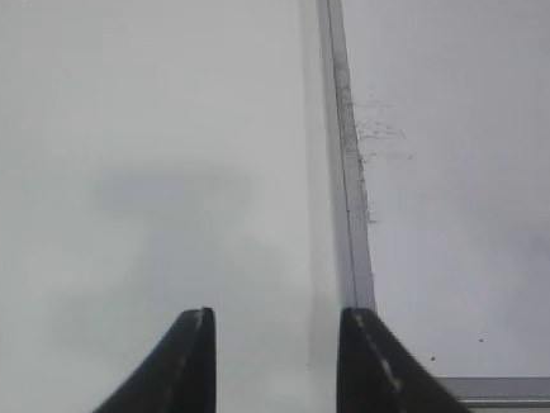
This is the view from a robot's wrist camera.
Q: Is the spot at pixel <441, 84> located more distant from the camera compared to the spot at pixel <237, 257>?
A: Yes
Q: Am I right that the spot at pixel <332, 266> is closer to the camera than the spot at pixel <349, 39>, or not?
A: Yes
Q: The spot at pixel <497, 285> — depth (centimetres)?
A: 35.2 centimetres
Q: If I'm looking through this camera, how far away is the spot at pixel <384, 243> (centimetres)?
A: 37.1 centimetres
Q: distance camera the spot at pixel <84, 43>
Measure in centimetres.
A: 49.4 centimetres
